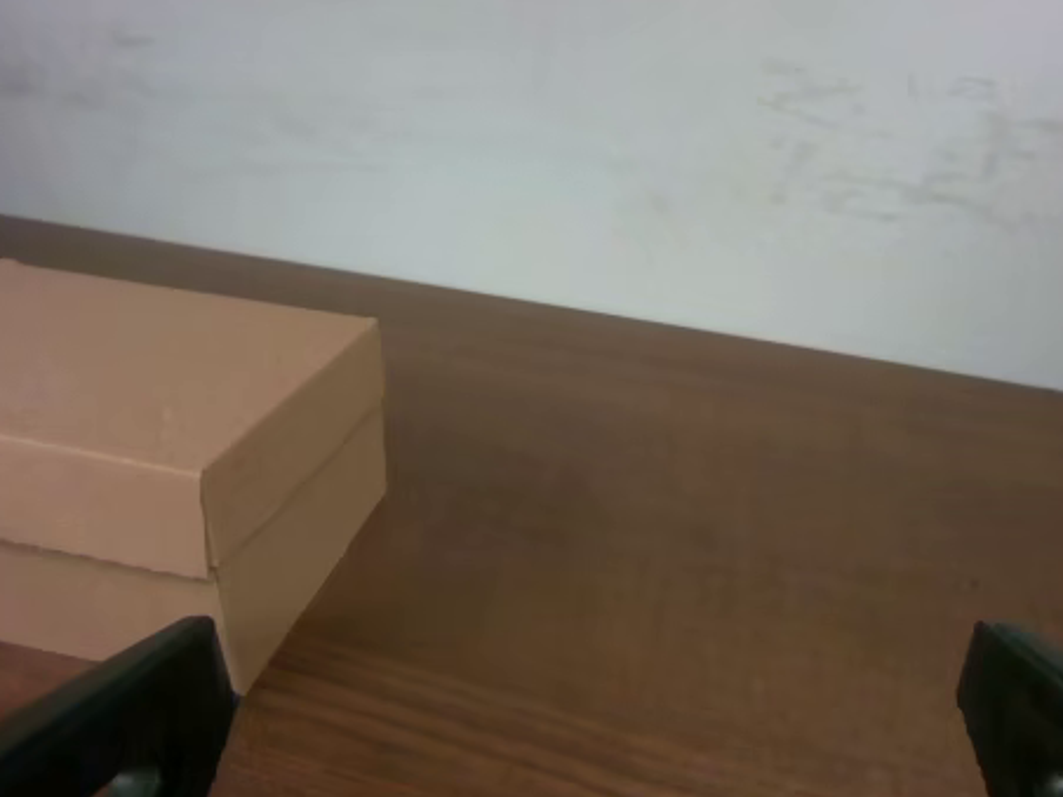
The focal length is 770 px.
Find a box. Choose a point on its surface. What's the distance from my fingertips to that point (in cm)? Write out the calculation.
Where the fingertips would meet: at (598, 656), depth ≈ 9.5 cm
Box: at (123, 473), depth ≈ 23.8 cm
Forward = object depth - fingertip depth = 23.8 - 9.5 = 14.3 cm
Right of the fingertips ≈ -14.9 cm
Down from the fingertips ≈ -0.4 cm
Straight-line distance = sqrt(forward^2 + right^2 + down^2) = sqrt(14.3^2 + (-14.9)^2 + (-0.4)^2) = 20.7 cm
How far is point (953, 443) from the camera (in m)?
0.506
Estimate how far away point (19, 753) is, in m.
0.062
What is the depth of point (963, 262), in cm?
57.3
